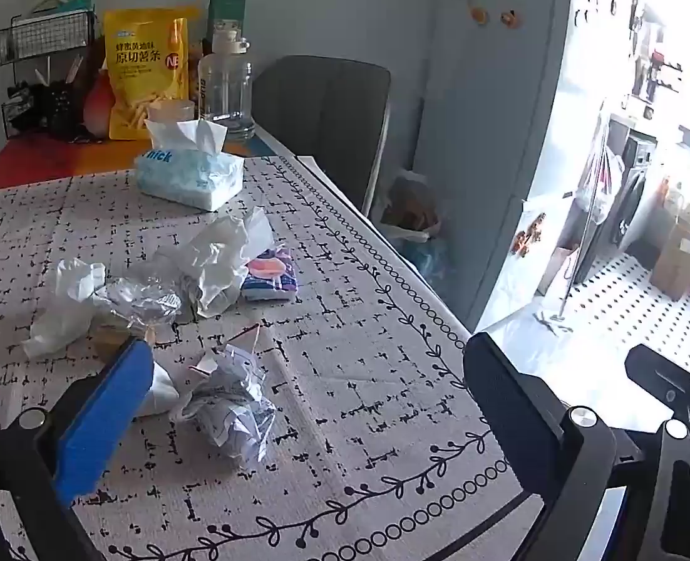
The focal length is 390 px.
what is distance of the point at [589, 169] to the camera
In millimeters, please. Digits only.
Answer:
1376
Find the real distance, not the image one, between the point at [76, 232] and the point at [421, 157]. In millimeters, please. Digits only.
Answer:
1292
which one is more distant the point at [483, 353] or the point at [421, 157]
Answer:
point at [421, 157]
